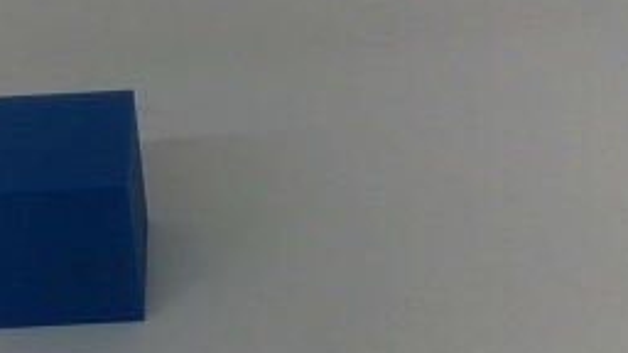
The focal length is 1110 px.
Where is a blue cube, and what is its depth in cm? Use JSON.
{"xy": [45, 194], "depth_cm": 30.1}
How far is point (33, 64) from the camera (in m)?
0.462
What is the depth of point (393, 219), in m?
0.364
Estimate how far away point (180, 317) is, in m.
0.334
